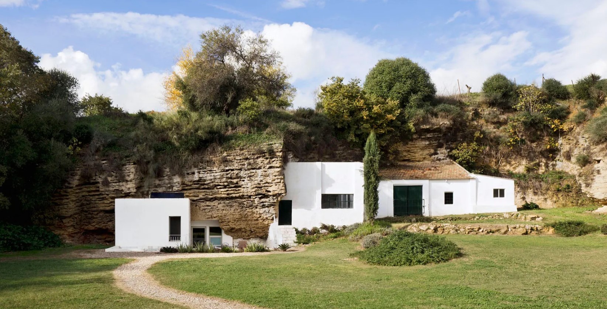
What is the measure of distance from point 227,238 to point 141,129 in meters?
8.33

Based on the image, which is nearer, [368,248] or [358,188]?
[368,248]

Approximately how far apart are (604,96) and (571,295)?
1132 inches

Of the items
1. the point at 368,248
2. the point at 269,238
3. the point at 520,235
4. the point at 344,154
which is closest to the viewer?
the point at 368,248

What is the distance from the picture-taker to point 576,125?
103 ft

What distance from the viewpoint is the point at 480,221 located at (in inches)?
879

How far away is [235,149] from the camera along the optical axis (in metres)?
24.5

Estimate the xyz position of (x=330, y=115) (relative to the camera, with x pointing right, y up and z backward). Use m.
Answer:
(1.72, 2.45, -28.00)

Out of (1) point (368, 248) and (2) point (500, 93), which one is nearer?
(1) point (368, 248)

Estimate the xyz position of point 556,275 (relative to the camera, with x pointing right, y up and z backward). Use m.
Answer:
(6.61, -3.16, -11.61)

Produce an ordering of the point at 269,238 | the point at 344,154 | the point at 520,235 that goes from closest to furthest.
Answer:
the point at 520,235, the point at 269,238, the point at 344,154

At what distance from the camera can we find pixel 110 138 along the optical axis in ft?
82.4

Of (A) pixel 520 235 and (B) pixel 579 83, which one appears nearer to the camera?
(A) pixel 520 235

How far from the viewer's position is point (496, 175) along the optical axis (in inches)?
1210

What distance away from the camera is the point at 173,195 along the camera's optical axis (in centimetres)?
2448

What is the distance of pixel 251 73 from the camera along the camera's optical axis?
2773 centimetres

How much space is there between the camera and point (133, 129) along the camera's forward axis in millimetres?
27000

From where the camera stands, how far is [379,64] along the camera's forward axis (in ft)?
107

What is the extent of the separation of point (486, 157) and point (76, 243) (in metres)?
26.5

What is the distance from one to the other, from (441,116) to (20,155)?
25.2 m

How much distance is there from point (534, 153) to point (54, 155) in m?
30.4

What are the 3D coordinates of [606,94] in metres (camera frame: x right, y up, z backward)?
(21.84, 4.33, -31.95)

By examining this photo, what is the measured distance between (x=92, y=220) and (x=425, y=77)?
23.8 meters
